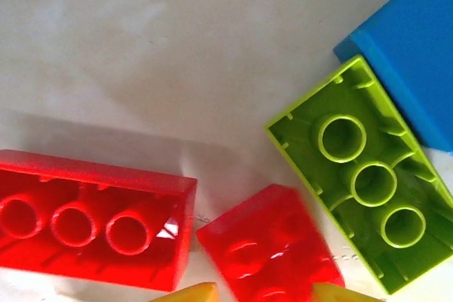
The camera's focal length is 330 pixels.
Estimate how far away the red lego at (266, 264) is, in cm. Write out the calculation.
Actual span ≈ 3.3 cm
Endpoints: (230, 287), (319, 233)
Span in pixels = √((319 - 230)² + (287 - 233)²) = 104 px
Depth = focal length × actual span / span in pixels = 330 × 3.3 / 104 = 10.5 cm
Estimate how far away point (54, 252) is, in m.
0.101
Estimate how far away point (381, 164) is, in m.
0.091
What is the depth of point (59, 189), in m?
0.098
